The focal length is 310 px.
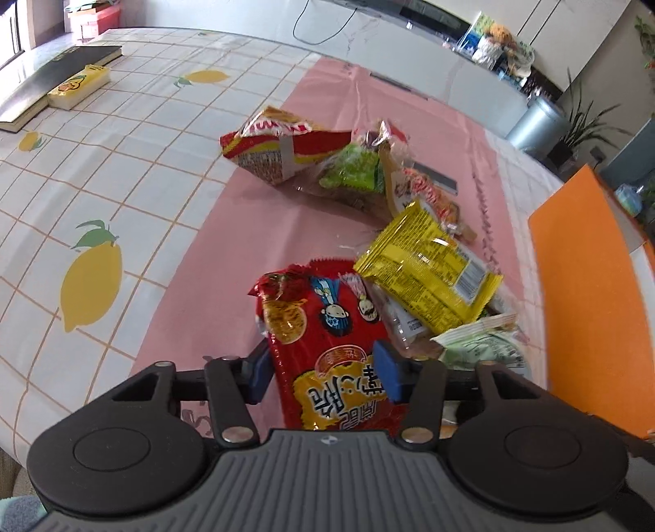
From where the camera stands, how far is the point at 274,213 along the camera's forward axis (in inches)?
8.62

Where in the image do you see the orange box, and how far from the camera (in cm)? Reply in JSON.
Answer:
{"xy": [590, 295], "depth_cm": 20.4}

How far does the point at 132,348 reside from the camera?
14.5 cm

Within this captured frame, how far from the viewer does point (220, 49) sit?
33.0cm

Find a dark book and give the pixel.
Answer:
(62, 78)

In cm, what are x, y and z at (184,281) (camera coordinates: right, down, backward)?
(-8.9, 0.5, -17.5)

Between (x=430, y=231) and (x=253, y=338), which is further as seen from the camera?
(x=430, y=231)

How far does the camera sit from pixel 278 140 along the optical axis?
183 millimetres

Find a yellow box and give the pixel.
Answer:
(80,88)

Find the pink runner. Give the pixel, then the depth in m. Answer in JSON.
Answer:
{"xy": [254, 213], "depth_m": 0.214}

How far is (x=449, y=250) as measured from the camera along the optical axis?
194 millimetres

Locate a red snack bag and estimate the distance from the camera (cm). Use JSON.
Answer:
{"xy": [328, 327], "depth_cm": 15.1}

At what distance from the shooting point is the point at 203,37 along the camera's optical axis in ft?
1.130

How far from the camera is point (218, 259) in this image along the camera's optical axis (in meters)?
0.190

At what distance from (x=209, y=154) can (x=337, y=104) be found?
0.563 feet

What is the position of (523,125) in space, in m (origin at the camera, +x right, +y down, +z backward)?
(1.049, -0.796, -1.243)

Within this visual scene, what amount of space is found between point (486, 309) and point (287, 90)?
31.0cm

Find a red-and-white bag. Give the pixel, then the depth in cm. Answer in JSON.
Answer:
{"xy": [278, 152], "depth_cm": 19.0}

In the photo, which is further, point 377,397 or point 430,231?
point 430,231

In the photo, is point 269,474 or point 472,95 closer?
point 269,474

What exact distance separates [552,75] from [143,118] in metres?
2.118

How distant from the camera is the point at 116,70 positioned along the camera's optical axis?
0.261 m

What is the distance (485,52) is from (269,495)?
6.205 feet
